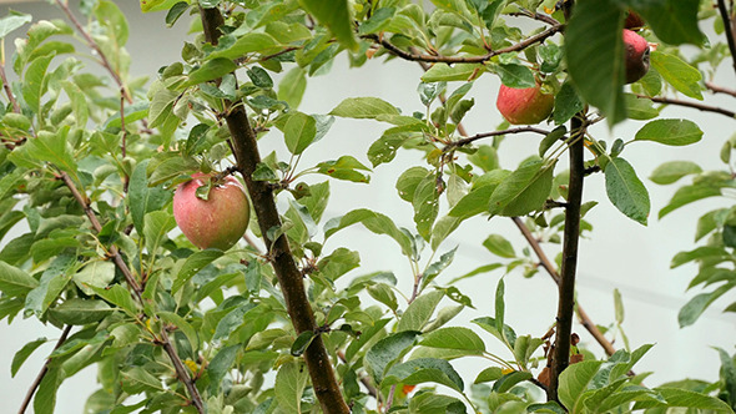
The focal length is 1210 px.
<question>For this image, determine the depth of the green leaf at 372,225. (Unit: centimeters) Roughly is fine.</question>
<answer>117 centimetres</answer>
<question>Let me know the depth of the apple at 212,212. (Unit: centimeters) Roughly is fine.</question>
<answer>107 centimetres</answer>
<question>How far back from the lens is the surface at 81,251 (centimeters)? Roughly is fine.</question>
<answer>125 centimetres</answer>
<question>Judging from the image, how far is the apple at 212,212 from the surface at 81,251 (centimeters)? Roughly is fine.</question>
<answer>25 centimetres</answer>
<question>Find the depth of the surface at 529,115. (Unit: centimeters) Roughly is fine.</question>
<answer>104 centimetres</answer>
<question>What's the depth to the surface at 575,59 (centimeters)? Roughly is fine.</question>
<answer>64 centimetres</answer>
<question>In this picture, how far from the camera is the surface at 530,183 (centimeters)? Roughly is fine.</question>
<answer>96 centimetres</answer>
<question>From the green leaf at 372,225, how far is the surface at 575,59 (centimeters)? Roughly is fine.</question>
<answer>55 centimetres</answer>
